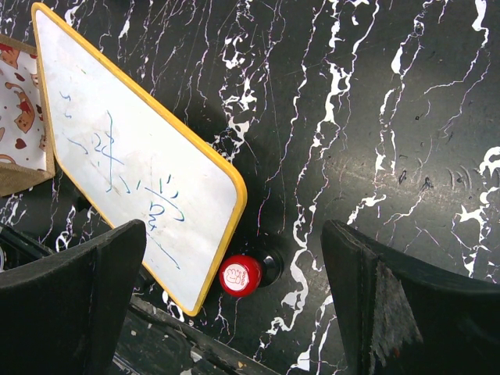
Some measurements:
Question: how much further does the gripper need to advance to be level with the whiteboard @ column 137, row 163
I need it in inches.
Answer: 4.5 inches ahead.

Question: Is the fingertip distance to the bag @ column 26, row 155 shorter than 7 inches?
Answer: no

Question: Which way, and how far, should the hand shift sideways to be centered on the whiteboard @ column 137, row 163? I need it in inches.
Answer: Something like 3.6 inches left.

